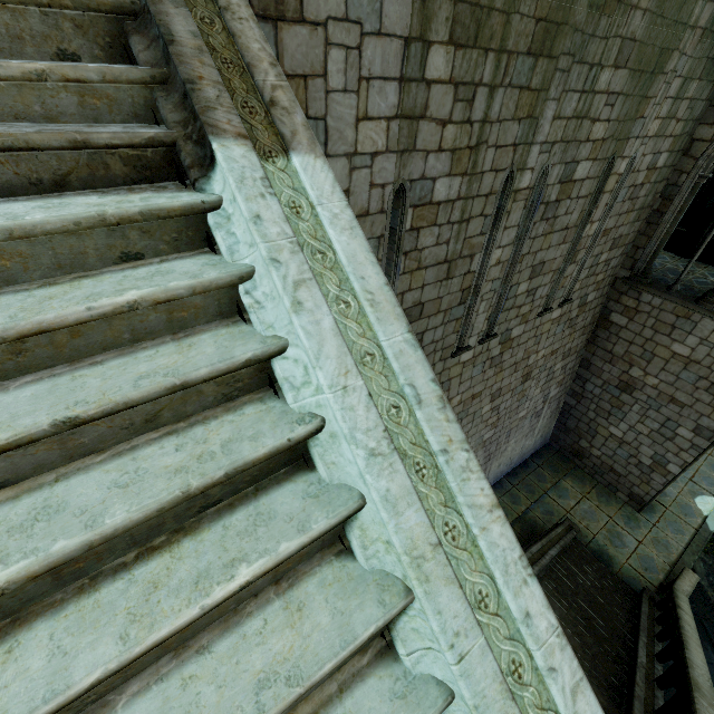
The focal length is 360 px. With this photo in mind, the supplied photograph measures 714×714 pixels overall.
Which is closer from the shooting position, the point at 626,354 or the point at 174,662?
the point at 174,662

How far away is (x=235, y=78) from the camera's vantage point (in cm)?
182

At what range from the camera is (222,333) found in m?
1.62

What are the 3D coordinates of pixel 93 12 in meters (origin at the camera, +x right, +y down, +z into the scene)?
(-1.30, -1.70, 1.76)

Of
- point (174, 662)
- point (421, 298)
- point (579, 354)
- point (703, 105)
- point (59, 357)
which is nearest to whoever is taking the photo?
point (174, 662)

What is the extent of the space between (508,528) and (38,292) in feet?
7.14

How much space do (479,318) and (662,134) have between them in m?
5.69

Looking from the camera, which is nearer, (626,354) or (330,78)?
(330,78)

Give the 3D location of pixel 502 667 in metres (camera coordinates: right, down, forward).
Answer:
(0.59, 1.25, 1.43)

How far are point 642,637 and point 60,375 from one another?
12.0 m

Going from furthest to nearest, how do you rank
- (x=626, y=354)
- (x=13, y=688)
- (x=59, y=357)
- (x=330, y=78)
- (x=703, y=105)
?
(x=626, y=354), (x=703, y=105), (x=330, y=78), (x=59, y=357), (x=13, y=688)

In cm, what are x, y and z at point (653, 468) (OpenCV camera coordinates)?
(987, 370, 1189)

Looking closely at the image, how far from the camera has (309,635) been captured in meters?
1.31

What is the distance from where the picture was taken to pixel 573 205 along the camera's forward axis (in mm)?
7184

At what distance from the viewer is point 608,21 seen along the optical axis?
4.98 metres

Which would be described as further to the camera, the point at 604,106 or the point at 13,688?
the point at 604,106

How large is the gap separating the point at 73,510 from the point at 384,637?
4.28 ft

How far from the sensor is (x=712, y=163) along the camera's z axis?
28.4 feet

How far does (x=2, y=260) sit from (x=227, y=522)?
1.32m

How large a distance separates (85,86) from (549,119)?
6.05 m

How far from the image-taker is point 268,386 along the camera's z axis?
1.69 meters

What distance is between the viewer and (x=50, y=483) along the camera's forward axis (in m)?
1.26

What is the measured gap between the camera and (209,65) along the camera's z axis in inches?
68.4
